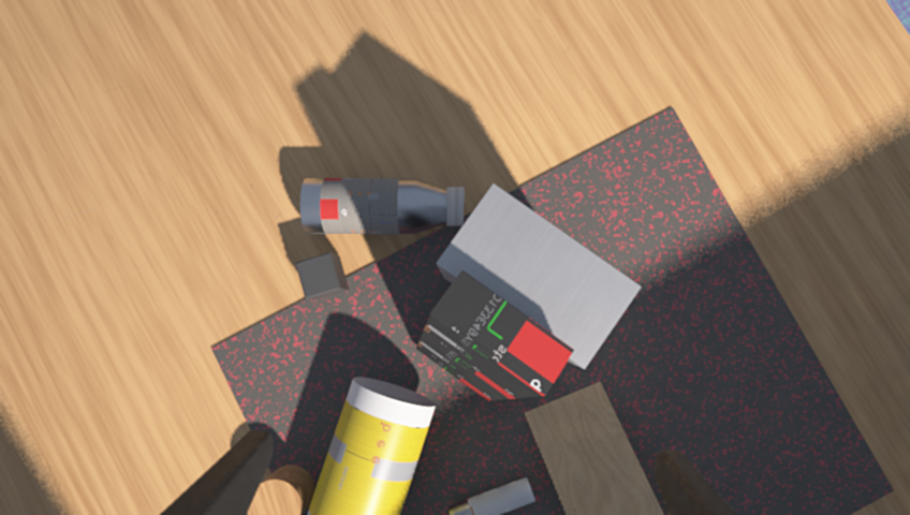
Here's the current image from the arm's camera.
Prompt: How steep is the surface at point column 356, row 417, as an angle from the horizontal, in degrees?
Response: 34

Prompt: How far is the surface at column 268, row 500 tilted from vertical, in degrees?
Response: 90

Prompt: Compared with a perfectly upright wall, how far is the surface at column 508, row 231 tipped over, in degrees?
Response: 90

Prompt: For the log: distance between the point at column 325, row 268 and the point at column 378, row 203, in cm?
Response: 6

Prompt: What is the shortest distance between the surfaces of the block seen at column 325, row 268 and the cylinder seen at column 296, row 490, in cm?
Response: 13

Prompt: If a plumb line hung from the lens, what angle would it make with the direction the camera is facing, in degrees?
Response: 5

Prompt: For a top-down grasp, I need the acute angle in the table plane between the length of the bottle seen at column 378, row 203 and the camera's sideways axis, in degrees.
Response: 0

